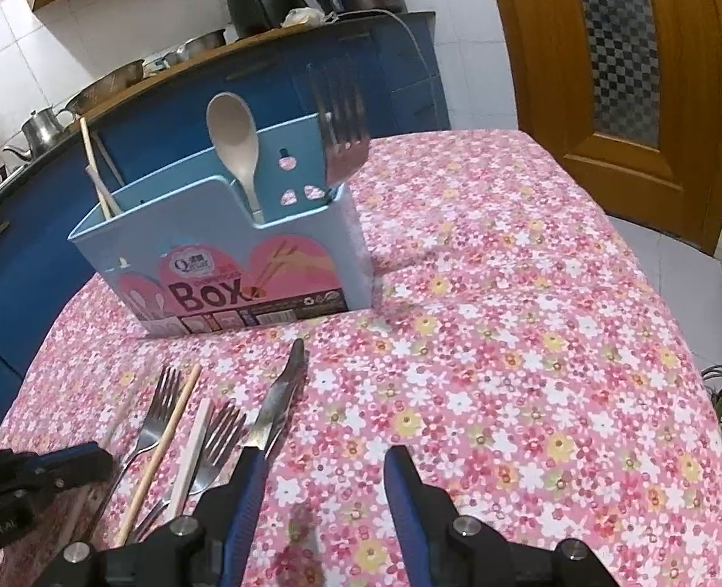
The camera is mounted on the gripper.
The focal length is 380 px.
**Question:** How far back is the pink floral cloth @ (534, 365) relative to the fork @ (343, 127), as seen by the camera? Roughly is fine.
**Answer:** 2 centimeters

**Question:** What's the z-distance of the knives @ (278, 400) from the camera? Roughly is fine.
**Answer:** 19 centimeters

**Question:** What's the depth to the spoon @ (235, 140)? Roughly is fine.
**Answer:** 21 centimeters

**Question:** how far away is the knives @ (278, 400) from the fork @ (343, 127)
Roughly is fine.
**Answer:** 14 centimeters

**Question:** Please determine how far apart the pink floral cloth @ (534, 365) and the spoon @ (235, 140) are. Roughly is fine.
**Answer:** 21 centimeters

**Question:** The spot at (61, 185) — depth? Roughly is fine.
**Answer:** 47 centimeters

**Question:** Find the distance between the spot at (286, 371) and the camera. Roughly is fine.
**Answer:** 20 centimeters

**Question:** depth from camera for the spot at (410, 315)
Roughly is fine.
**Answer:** 21 centimeters

